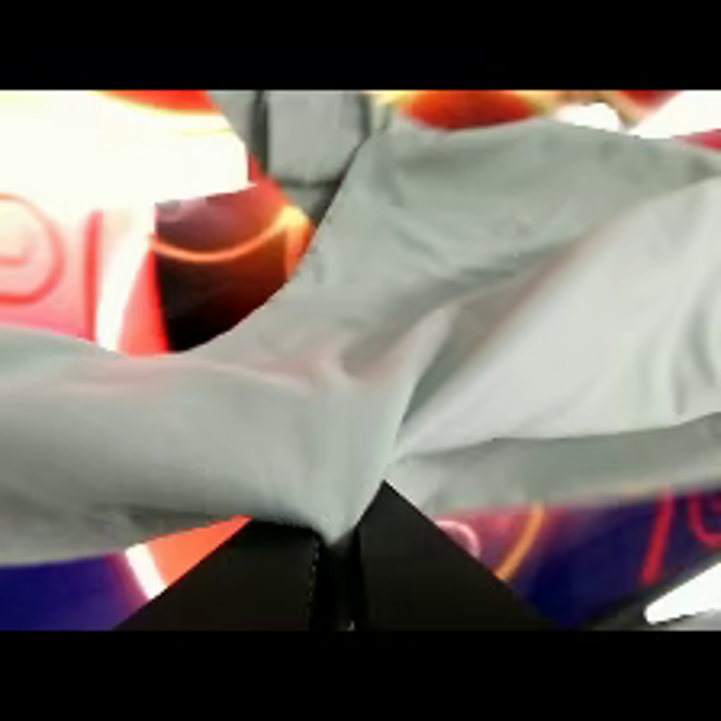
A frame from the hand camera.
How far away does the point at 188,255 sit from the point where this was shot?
About 0.328 meters
